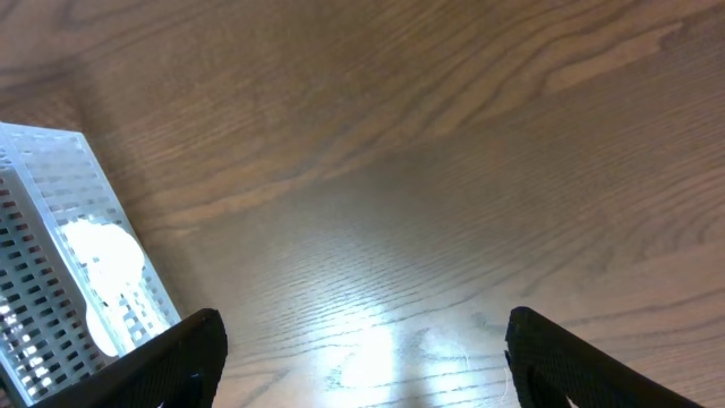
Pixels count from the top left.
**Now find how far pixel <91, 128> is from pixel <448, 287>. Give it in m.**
Around 0.408 meters.

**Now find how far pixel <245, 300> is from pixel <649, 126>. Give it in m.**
Around 0.428 meters.

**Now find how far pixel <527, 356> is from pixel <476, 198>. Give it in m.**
Around 0.282 meters.

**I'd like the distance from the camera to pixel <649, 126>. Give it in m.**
Around 0.326 meters.

